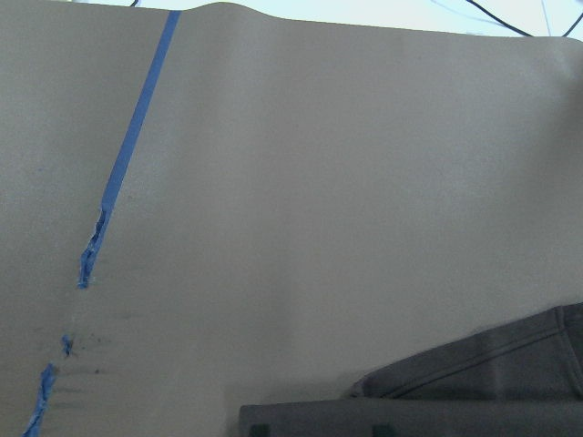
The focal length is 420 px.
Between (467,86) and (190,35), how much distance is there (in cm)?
23.5

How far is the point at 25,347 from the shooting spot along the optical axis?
9.73 inches

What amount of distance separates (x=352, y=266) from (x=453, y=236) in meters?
0.072

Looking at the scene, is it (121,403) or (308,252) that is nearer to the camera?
(121,403)

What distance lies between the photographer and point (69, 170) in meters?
0.301

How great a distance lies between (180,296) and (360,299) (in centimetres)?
11.1

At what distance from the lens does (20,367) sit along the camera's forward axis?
0.795ft

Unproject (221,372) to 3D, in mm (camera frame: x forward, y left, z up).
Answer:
(243, 40, -87)

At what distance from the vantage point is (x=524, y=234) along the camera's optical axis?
0.931ft

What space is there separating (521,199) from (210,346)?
0.756ft

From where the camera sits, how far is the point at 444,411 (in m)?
0.225

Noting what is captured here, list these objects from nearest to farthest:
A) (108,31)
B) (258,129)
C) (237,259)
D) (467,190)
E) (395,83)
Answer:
(237,259) → (467,190) → (258,129) → (395,83) → (108,31)

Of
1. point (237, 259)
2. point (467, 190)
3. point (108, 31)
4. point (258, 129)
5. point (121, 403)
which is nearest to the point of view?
point (121, 403)

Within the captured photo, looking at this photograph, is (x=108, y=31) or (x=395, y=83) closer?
(x=395, y=83)

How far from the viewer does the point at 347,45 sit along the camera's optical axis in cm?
35.9

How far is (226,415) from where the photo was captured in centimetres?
23.3

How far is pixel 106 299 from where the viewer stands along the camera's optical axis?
0.261 meters

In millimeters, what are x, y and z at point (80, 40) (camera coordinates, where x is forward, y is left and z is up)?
(359, 179, 153)

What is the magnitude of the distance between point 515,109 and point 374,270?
0.590 feet

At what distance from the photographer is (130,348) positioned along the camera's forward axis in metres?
0.248

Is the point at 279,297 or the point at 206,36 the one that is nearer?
the point at 279,297

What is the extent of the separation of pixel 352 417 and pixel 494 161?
0.207 m

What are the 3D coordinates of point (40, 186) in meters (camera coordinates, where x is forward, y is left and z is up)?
(0.295, 0.175, 0.024)
